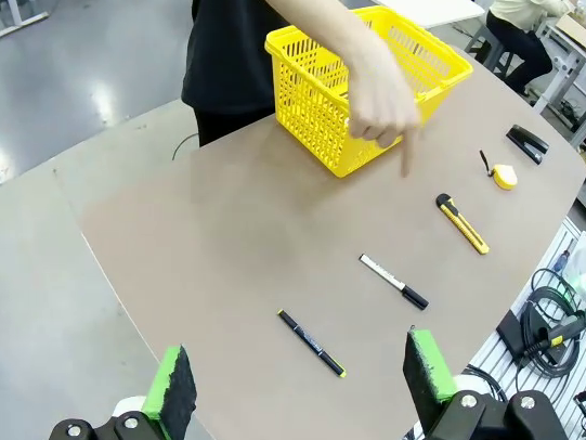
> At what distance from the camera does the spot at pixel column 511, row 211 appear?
76.1 centimeters.
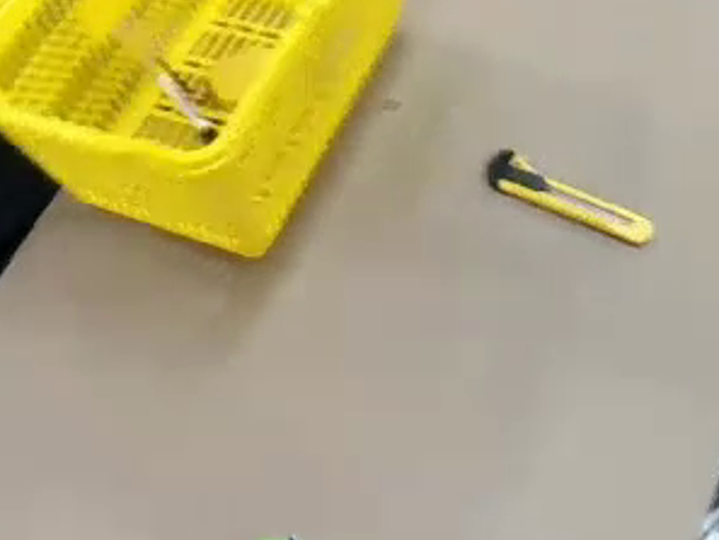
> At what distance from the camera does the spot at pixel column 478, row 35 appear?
77.6 centimeters.
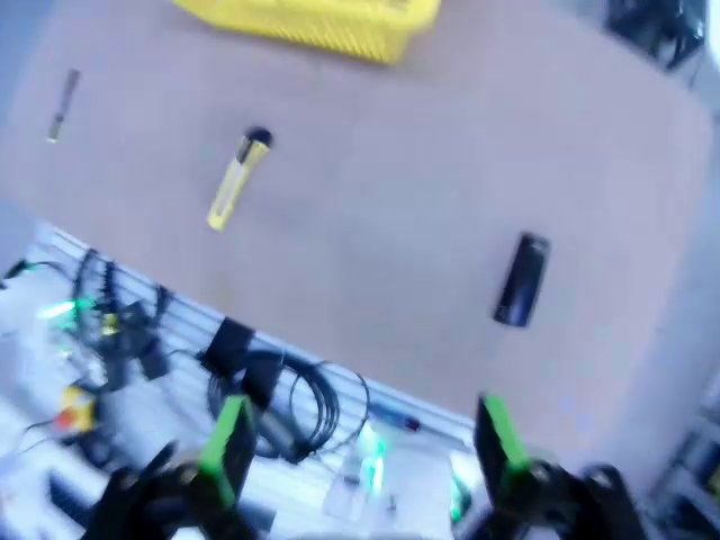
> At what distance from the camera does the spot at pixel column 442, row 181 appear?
48.8 centimeters.
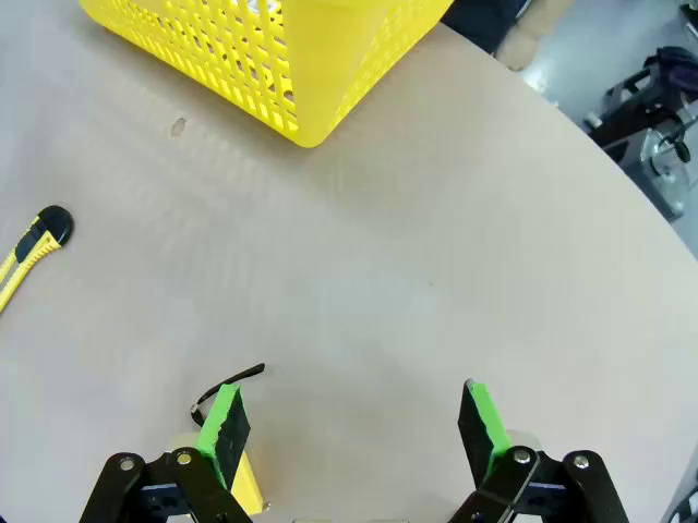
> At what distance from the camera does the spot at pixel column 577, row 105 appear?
155.6 centimeters.
